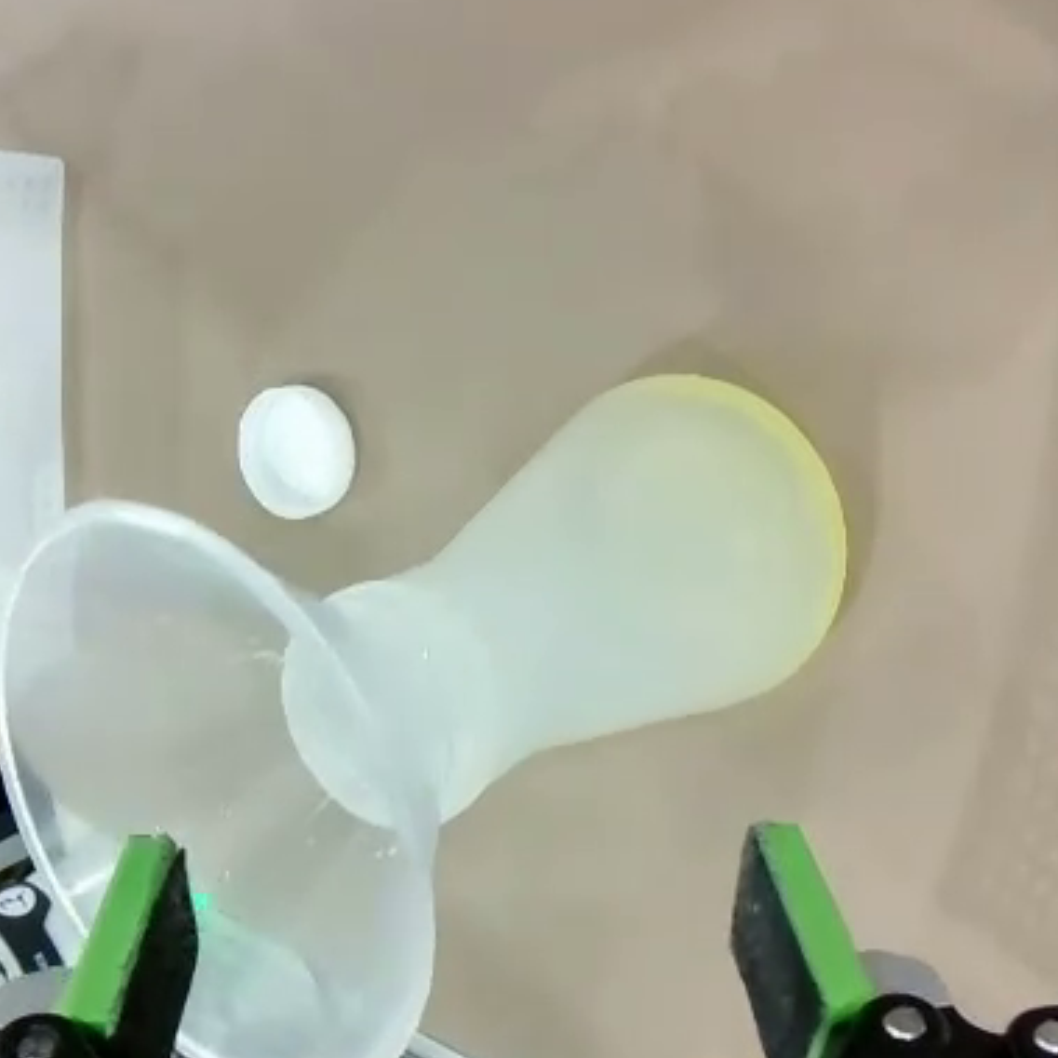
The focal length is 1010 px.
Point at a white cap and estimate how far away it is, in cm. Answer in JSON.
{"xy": [297, 448], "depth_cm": 40.4}
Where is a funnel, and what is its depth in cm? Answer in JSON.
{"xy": [168, 732], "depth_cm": 19.2}
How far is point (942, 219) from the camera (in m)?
0.245
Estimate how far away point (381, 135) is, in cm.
34.6
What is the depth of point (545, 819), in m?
0.383
